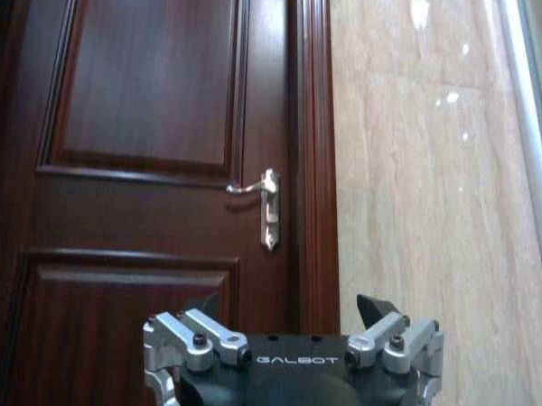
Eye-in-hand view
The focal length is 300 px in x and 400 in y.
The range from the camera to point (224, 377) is 122 mm.
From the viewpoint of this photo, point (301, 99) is 672 mm away.
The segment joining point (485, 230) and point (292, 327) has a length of 477 mm.
